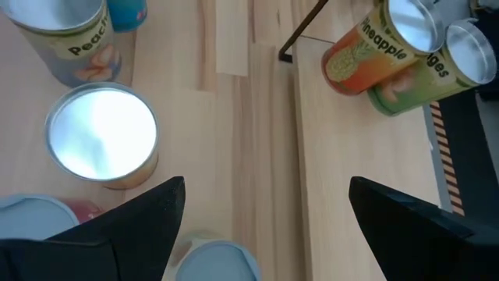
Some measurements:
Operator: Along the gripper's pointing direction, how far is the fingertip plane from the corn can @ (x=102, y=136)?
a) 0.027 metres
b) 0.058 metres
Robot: b
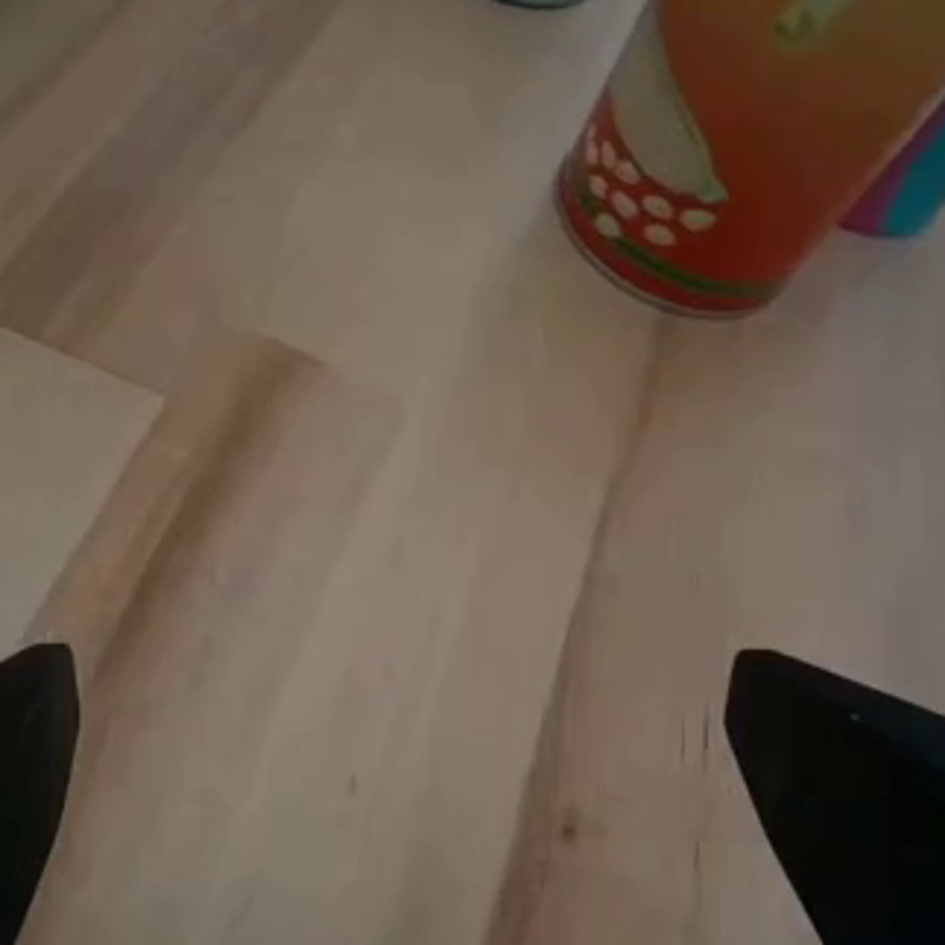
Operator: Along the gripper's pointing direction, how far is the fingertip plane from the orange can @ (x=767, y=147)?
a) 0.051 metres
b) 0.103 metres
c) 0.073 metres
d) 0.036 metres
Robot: b
